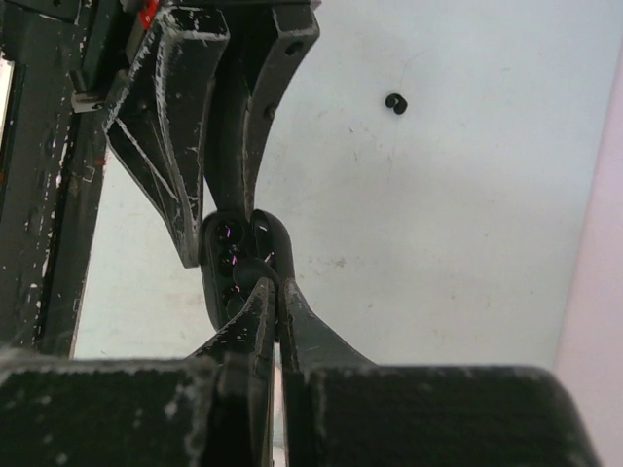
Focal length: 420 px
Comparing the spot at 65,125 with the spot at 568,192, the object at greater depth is the spot at 568,192.
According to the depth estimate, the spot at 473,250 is fifty-nine centimetres from the camera.
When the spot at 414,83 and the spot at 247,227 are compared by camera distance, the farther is the spot at 414,83.
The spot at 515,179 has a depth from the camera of sixty-two centimetres.
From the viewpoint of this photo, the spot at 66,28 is thirty-four centimetres away.
